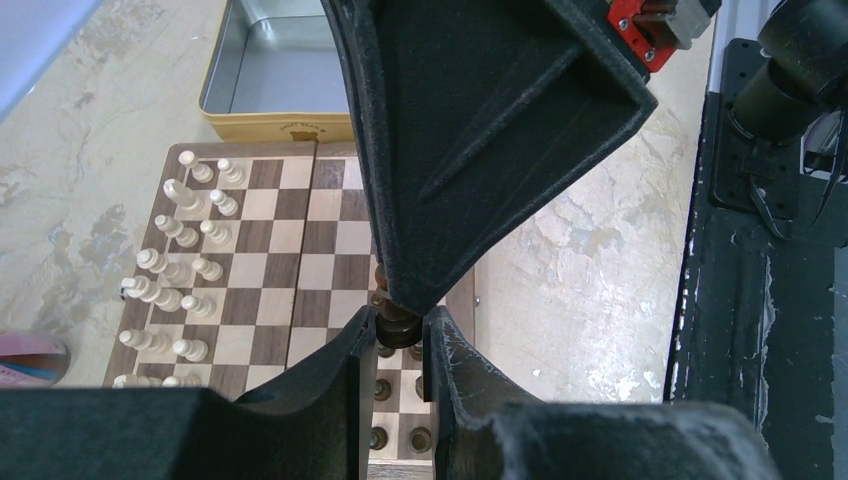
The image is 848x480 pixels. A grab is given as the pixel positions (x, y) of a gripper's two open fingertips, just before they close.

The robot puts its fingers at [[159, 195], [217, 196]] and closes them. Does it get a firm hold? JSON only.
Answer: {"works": true}

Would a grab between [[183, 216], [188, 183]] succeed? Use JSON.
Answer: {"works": true}

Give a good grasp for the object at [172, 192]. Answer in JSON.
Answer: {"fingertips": [[178, 212], [197, 187]]}

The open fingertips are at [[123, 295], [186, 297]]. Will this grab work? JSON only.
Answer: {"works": true}

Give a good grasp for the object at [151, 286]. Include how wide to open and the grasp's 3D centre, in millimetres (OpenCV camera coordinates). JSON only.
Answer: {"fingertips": [[152, 314], [161, 274]], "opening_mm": 32, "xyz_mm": [-210, 38, 326]}

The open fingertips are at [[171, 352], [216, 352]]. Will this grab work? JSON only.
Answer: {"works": true}

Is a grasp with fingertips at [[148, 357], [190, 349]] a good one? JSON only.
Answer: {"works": false, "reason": "finger_hits_object"}

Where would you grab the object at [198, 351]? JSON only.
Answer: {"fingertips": [[186, 337], [200, 365]]}

